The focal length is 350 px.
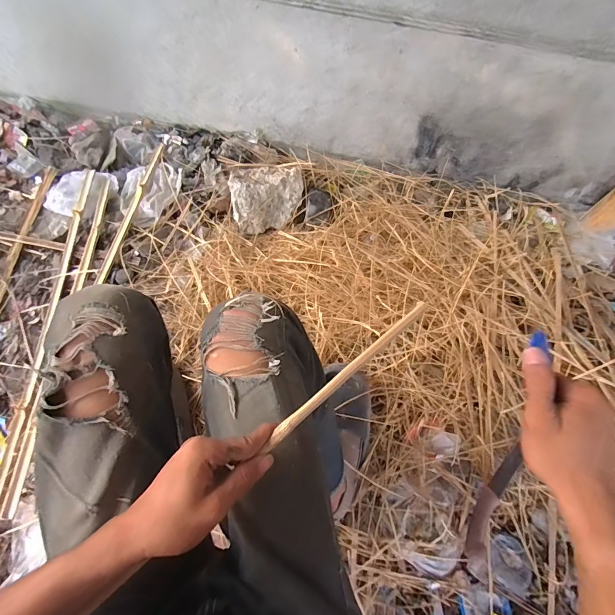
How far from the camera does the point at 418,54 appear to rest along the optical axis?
0.86 meters

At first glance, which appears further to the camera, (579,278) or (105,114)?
(105,114)

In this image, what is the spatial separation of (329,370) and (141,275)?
57.2 cm

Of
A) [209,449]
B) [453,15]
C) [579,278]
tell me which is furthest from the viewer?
[579,278]

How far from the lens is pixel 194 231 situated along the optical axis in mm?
1029

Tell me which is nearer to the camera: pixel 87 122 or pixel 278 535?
pixel 278 535

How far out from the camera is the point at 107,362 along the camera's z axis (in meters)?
0.37

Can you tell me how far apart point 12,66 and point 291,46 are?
0.93 metres

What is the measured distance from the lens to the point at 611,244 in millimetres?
1090

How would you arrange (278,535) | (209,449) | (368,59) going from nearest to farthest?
(209,449) < (278,535) < (368,59)

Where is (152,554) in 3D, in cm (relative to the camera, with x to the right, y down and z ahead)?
(-12.1, 19.3, 27.2)

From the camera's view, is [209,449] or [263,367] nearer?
[209,449]

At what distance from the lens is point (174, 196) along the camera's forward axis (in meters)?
1.05

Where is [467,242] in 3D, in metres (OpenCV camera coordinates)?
(0.478, -0.193, 1.037)

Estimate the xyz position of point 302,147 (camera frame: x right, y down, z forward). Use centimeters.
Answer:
(-1.8, -52.5, 114.1)

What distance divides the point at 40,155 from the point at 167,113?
0.43 meters

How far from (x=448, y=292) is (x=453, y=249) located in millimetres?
168

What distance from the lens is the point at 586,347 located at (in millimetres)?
868

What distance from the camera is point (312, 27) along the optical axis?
86.1 cm

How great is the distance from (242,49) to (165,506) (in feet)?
3.53

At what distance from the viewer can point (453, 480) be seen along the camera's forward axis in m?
0.74

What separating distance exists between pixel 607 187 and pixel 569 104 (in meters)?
0.32

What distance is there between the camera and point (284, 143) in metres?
1.14
